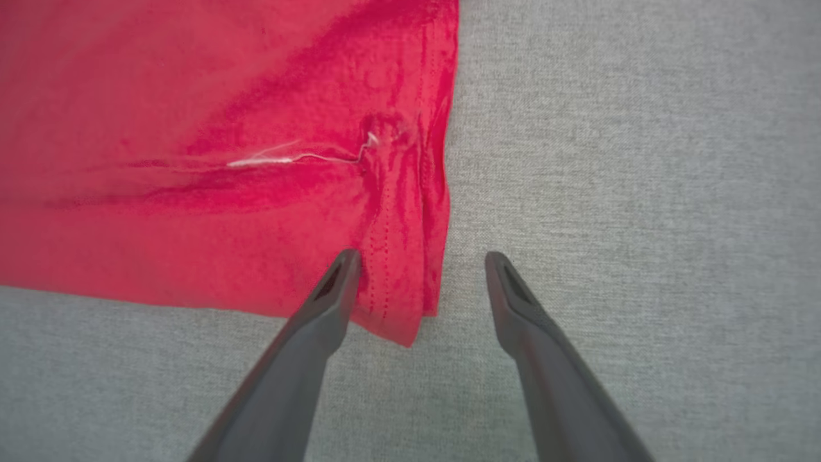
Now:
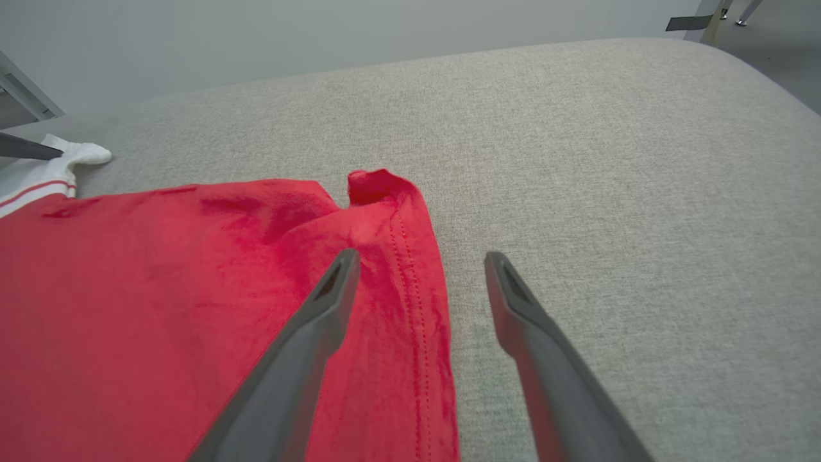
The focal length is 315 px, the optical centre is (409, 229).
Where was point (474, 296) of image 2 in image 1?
[565, 121]
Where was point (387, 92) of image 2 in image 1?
out of view
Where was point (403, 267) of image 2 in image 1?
moved
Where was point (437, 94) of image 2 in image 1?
out of view
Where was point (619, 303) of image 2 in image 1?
[724, 148]
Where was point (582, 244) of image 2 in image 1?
[699, 78]
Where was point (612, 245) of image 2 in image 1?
[733, 84]
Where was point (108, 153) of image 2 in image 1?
out of view
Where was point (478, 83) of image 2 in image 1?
out of view
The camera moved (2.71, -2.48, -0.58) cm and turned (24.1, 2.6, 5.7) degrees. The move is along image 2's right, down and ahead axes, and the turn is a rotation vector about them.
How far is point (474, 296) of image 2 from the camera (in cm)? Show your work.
Match in image 1: (565, 121)
Lens distortion: small
Corrected for the turn = (565, 121) rotated by (-24.1, -2.6, -5.7) degrees = (535, 245)
Disparity in x = 535 - 474 = 61 px
Pixels from centre = 535 - 409 = 126 px
Depth = (focal length * move right - pixels from centre * move ahead) / disparity = (315 * 2.71 - 126 * (-0.58)) / 61 = (853.65 - (-73.08)) / 61 = 926.73 / 61 = 15.2 cm
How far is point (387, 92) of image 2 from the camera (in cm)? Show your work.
Match in image 1: out of view, so can't triangulate
Depth ≈ 27.2 cm
